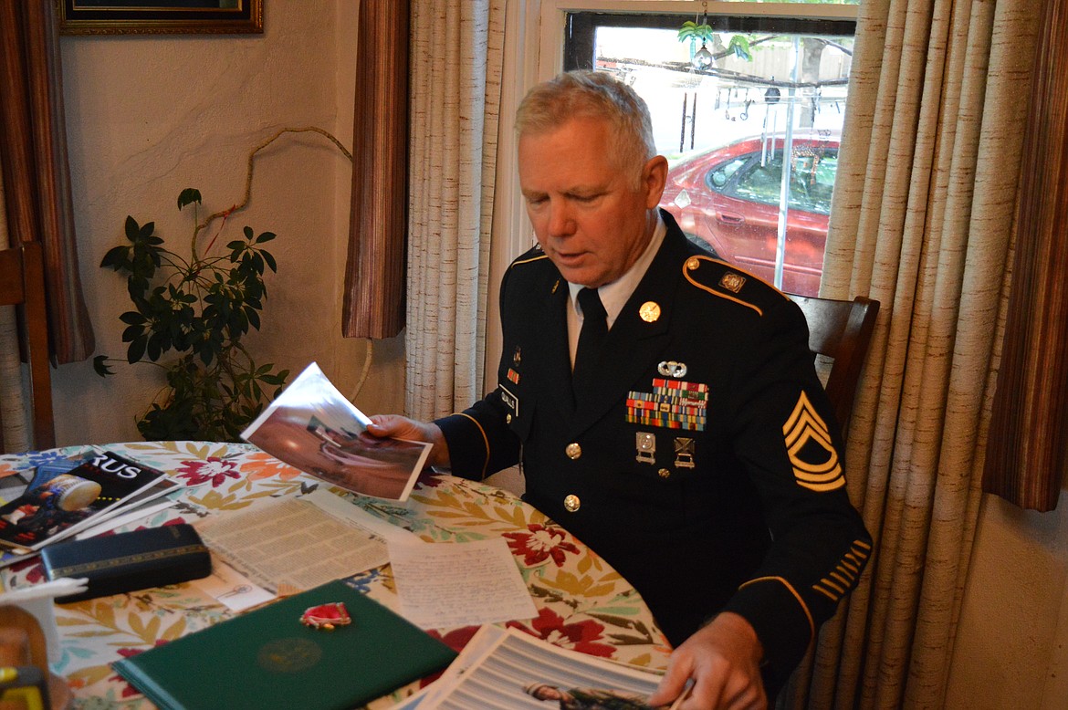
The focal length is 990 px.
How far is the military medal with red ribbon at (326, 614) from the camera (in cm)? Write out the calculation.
Opposite edges: (300, 622), (349, 612)
True span ≈ 5.5 cm
Span in pixels = √((349 − 300)² + (622 − 612)²) = 50 px
Depth = focal length × true span / span in pixels = 990 × 5.5 / 50 = 108.9 cm
